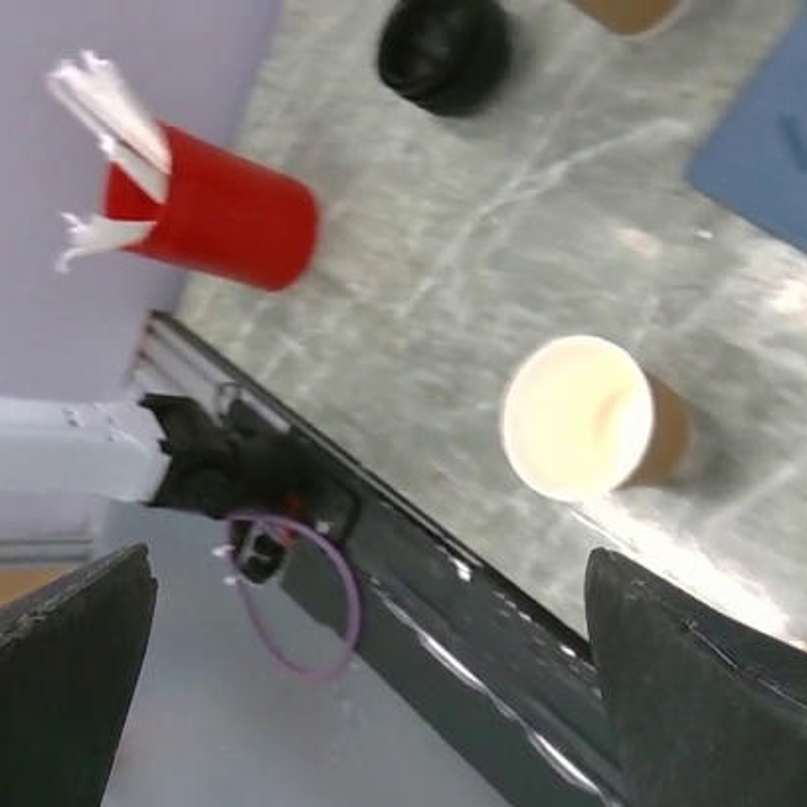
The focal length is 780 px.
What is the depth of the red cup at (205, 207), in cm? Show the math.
Actual span ≈ 18.1 cm
Edges: (109, 175), (316, 244)
Span in the image = √((316 - 109)² + (244 - 175)²) = 218 px
Distance from the camera = focal length · actual span / span in the image = 780 · 18.1 / 218 = 64.8 cm
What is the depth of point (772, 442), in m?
0.43
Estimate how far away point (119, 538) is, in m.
0.89
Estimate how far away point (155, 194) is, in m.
0.59
